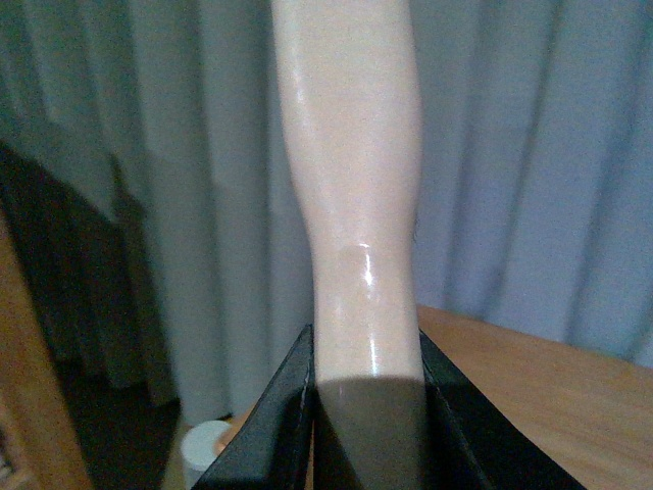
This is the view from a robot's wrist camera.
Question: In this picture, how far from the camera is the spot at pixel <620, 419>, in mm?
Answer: From where the picture was taken, the spot at pixel <620, 419> is about 473 millimeters away.

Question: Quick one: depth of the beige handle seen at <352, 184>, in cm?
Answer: In camera coordinates, the beige handle seen at <352, 184> has a depth of 8.9 centimeters.

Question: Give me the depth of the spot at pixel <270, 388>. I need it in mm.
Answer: The camera sees the spot at pixel <270, 388> at a depth of 76 millimeters.

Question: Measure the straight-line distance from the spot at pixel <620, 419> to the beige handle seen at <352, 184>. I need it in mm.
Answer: The spot at pixel <620, 419> and the beige handle seen at <352, 184> sit about 555 millimeters from each other.

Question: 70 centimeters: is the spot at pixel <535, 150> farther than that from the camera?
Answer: no

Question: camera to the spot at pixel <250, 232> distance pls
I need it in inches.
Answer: From the lens, the spot at pixel <250, 232> is about 27.8 inches away.

